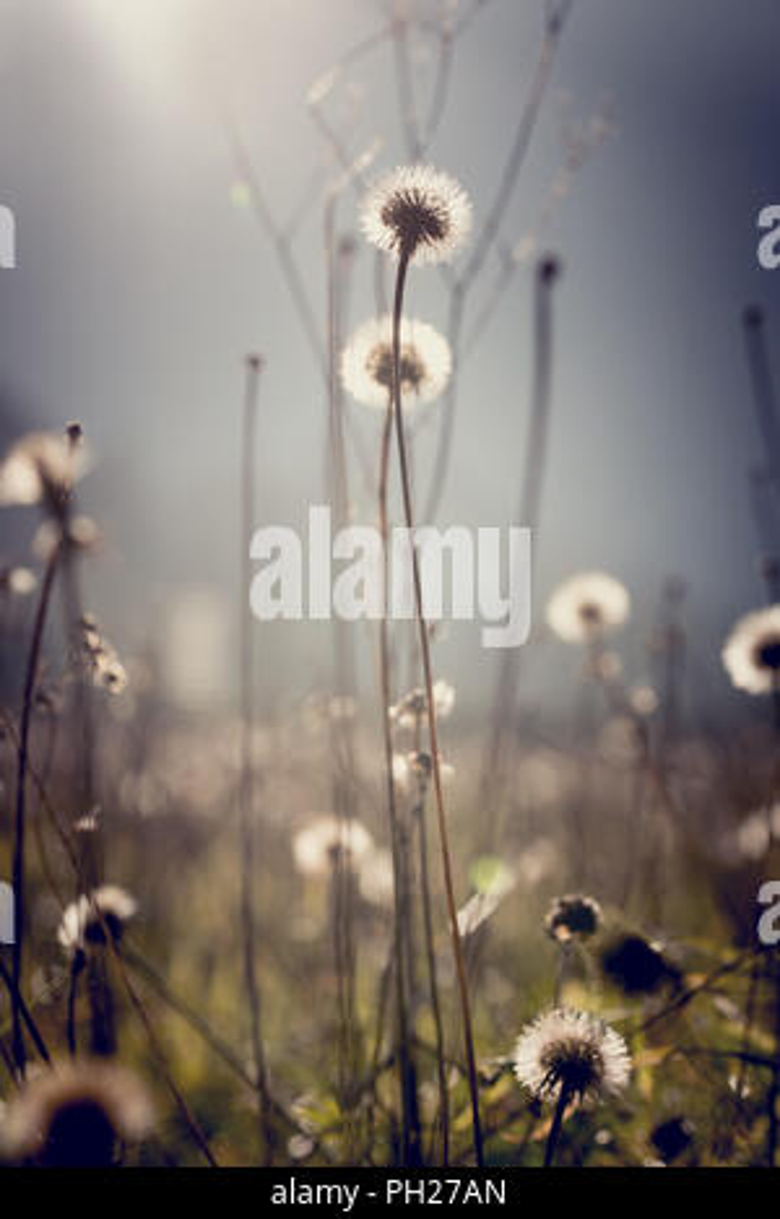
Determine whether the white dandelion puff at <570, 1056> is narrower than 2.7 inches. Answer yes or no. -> Yes
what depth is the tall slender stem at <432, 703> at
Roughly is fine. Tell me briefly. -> Around 14 inches.
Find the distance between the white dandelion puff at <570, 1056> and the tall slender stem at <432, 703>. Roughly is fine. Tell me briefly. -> Just about 4 inches.
